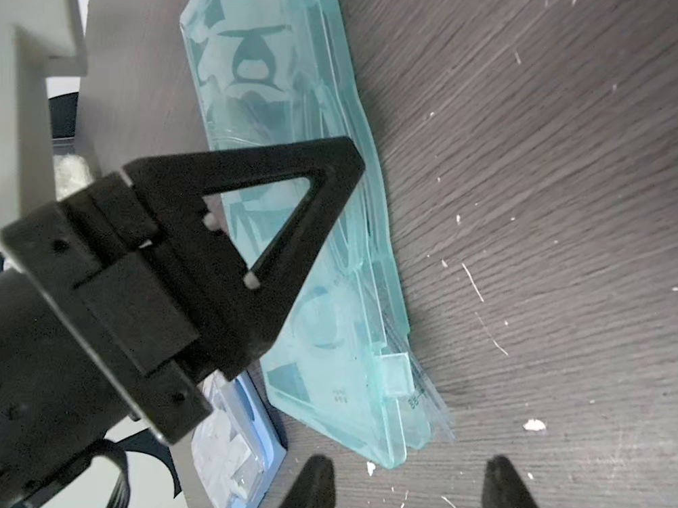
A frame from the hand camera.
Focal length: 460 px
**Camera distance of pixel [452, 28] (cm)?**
16.3

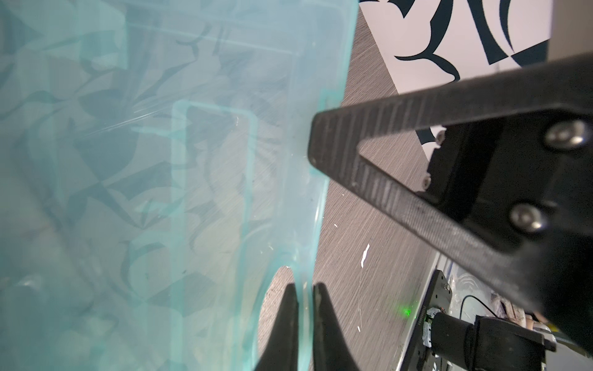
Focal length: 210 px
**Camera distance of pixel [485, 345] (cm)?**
28.5

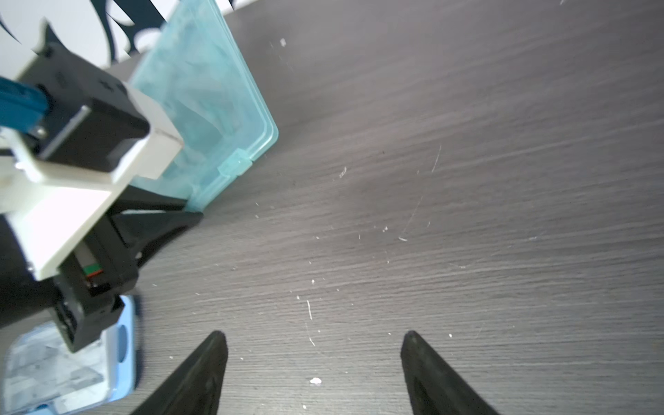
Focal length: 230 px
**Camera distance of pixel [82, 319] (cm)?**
11.7

